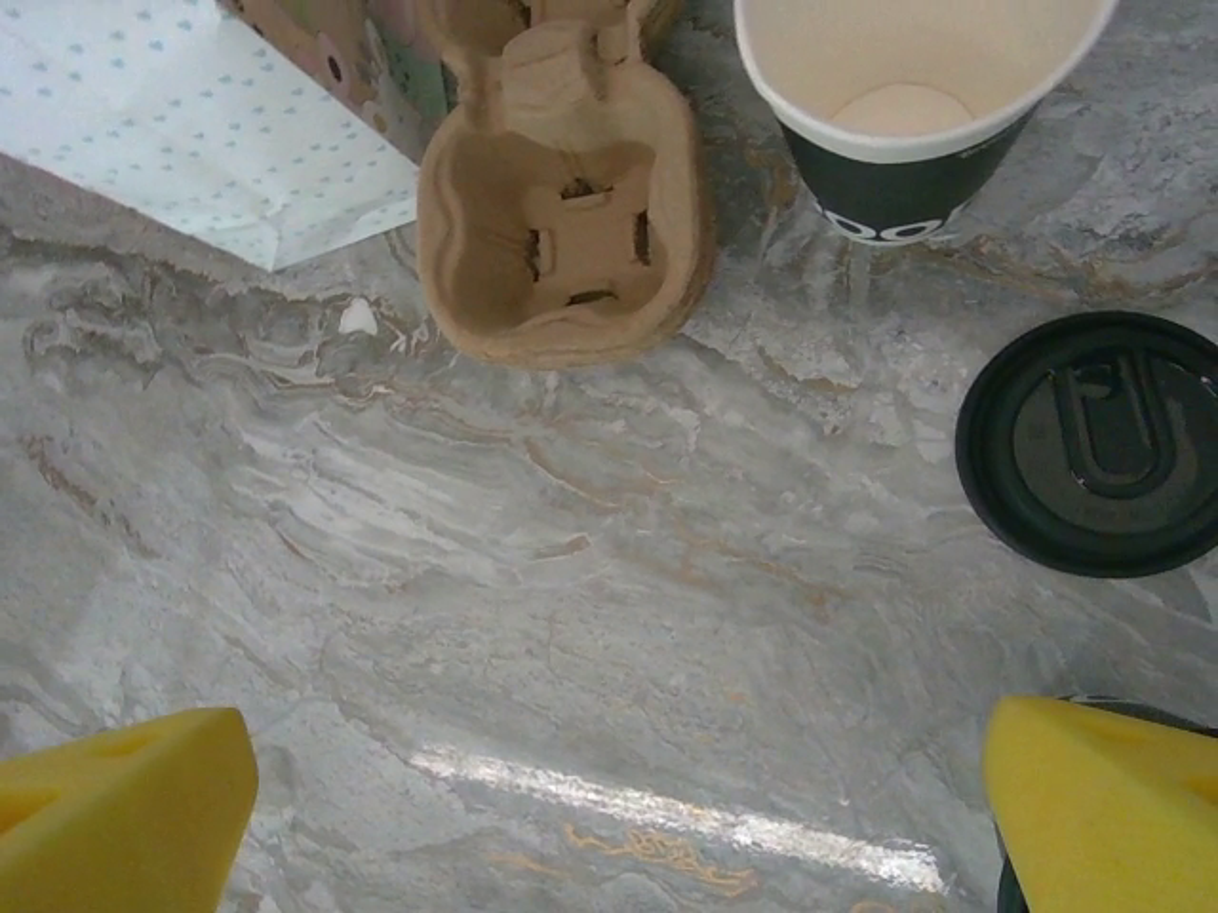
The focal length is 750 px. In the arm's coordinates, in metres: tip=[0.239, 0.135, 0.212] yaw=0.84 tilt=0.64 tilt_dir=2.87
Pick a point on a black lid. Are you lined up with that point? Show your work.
Black lid: at (1100, 447)
Spot straight below the gripper: (785, 612)
Error right in the picture: about 0.104 m
Error up in the picture: about 0.053 m
Picture right, in the arm's axes = (cos(yaw), sin(yaw)) = (cos(0.84), sin(0.84)) = (0.667, 0.745)
Picture up, in the arm's axes = (-sin(yaw), cos(yaw)) = (-0.745, 0.667)
Move = error right * picture right + error up * picture up = 0.104 * (0.667, 0.745) + 0.053 * (-0.745, 0.667) = (0.030, 0.113) m
Target = tip + move = (0.239, 0.135) + (0.030, 0.113) = (0.269, 0.248) m
Length of the move = sqrt(0.030^2 + 0.113^2) = 0.117 m
Lined up (within 0.02 m)? 0.117 >= 0.02, so no
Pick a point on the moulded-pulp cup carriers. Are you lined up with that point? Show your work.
Moulded-pulp cup carriers: at (562, 238)
Spot straight below the gripper: (785, 612)
Error right in the picture: about -0.078 m
Error up in the picture: about 0.152 m
Picture right, in the arm's axes = (cos(yaw), sin(yaw)) = (cos(0.84), sin(0.84)) = (0.667, 0.745)
Picture up, in the arm's axes = (-sin(yaw), cos(yaw)) = (-0.745, 0.667)
Move = error right * picture right + error up * picture up = -0.078 * (0.667, 0.745) + 0.152 * (-0.745, 0.667) = (-0.165, 0.043) m
Target = tip + move = (0.239, 0.135) + (-0.165, 0.043) = (0.074, 0.178) m
Length of the move = sqrt((-0.165)^2 + 0.043^2) = 0.171 m
Lined up (within 0.02 m)? 0.171 >= 0.02, so no
